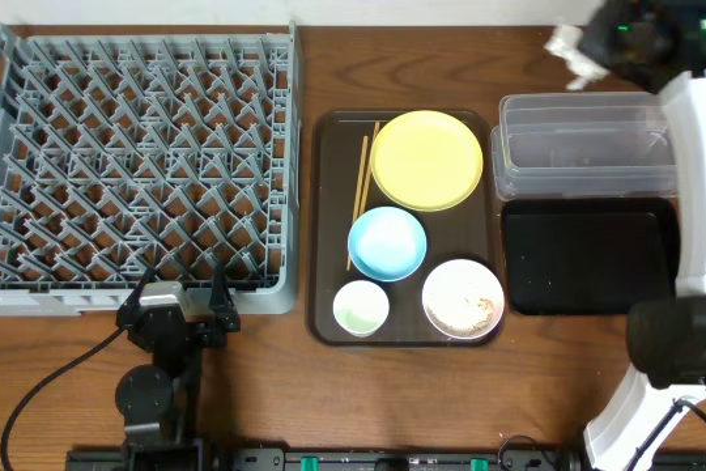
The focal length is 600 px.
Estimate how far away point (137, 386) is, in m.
0.594
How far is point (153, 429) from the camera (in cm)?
57.6
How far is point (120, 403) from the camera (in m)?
0.587
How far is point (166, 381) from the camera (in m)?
0.596
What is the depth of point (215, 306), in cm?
69.8
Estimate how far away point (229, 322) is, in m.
0.726
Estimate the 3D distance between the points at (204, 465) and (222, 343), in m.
0.145
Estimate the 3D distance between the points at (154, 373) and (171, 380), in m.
0.019
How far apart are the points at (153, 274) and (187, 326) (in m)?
0.107
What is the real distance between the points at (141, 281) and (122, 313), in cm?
5.0
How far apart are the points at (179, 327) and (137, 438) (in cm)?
13.9
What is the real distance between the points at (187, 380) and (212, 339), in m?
0.060
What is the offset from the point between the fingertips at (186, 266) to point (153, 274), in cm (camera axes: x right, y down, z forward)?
-4.2, 1.0, 0.1
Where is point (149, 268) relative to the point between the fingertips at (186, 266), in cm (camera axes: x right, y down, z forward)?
-4.3, 0.3, -1.1
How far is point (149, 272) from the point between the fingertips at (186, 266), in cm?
4.5
